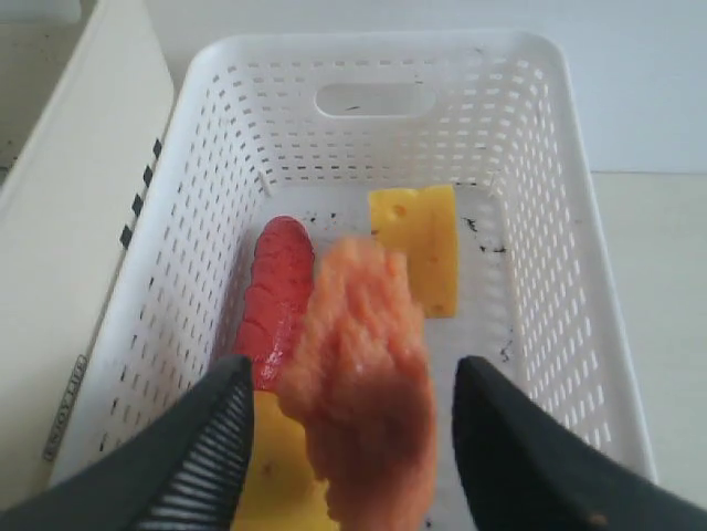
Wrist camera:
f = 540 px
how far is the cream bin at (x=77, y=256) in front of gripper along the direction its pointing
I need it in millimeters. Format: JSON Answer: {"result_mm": 36}
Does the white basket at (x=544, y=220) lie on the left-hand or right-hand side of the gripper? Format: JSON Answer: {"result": "right"}
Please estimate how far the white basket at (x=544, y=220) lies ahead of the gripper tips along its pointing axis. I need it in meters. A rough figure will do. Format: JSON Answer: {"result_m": 0.09}
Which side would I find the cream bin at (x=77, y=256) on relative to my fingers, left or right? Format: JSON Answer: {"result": "left"}
